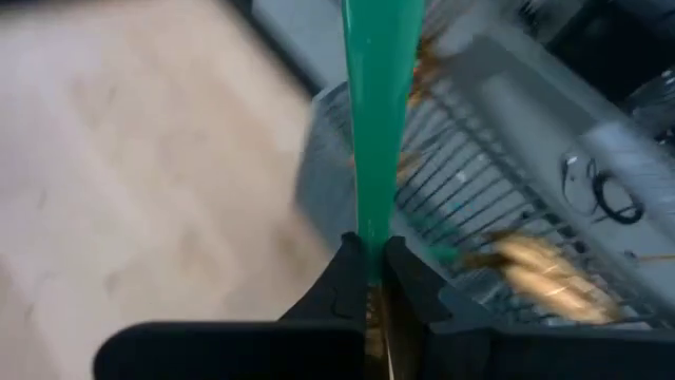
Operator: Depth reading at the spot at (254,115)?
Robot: The picture puts the spot at (254,115) at a depth of 36.1 centimetres.
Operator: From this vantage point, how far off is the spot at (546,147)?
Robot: The range from the camera to the spot at (546,147) is 19.7 centimetres.
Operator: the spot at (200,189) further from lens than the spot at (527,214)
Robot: Yes.
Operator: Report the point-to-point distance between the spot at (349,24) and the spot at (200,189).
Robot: Straight-line distance, the spot at (349,24) to the spot at (200,189): 27.9 centimetres.
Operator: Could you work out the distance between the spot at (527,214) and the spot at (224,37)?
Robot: The distance of the spot at (527,214) from the spot at (224,37) is about 37.3 centimetres.
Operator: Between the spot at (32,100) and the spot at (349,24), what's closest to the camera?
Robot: The spot at (32,100) and the spot at (349,24) differ in depth, and the closer of them is the spot at (349,24).
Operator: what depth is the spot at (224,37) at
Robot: As far as I can tell, the spot at (224,37) is 39.9 centimetres from the camera.
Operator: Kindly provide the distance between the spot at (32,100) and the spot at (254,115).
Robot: Going straight from the spot at (32,100) to the spot at (254,115) covers 19.9 centimetres.
